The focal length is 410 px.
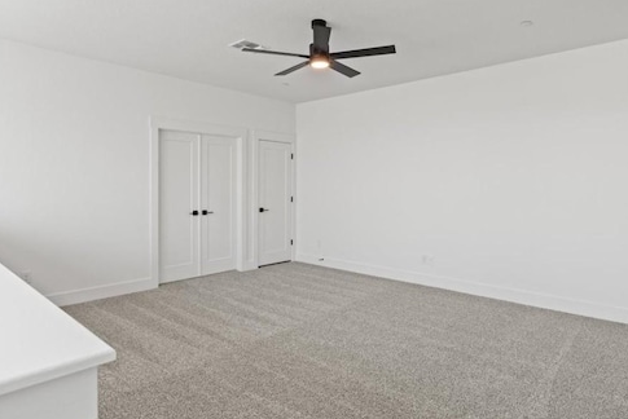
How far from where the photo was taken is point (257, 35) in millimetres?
3936

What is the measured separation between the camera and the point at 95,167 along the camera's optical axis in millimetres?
4946

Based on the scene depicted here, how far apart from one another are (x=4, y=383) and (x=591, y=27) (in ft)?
14.9

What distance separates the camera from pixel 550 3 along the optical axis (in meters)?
3.05

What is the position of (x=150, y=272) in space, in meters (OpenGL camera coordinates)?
(-2.06, -0.79, -5.46)

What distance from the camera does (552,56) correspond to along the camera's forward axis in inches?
167

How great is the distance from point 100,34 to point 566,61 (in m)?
4.77

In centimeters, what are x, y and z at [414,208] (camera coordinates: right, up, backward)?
(141, 1, -561)

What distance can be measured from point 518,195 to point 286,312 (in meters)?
2.94

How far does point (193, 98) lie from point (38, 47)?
178 cm

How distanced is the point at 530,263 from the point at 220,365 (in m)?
3.47

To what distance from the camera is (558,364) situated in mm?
3087

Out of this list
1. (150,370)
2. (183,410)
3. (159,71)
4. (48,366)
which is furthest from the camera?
(159,71)

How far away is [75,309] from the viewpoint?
4656 millimetres

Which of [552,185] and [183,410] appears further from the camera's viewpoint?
[552,185]

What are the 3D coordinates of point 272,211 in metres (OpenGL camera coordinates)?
(-0.67, -0.02, -6.92)

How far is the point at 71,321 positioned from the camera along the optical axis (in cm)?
96

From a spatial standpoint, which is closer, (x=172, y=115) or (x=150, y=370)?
(x=150, y=370)

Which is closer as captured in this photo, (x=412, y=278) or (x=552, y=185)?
(x=552, y=185)

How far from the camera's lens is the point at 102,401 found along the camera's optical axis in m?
2.71

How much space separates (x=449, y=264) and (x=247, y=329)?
2.76 meters

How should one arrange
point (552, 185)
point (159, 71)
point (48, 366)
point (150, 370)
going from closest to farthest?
point (48, 366)
point (150, 370)
point (552, 185)
point (159, 71)

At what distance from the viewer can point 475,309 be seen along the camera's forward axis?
174 inches
